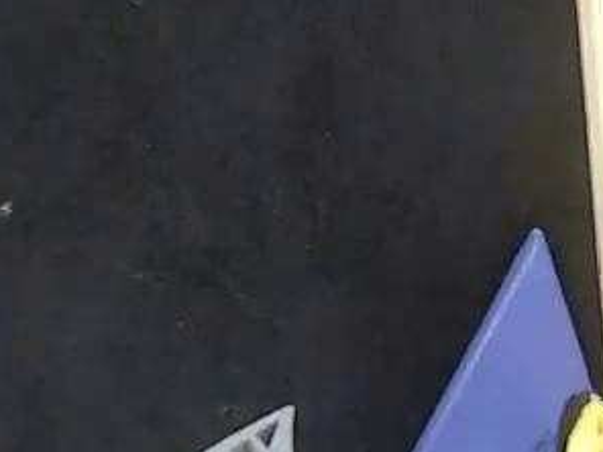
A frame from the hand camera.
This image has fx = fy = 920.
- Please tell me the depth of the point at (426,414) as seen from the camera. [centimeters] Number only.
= 15.5
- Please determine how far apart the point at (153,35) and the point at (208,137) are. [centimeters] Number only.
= 2.0
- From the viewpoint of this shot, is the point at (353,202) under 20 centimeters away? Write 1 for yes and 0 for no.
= 1
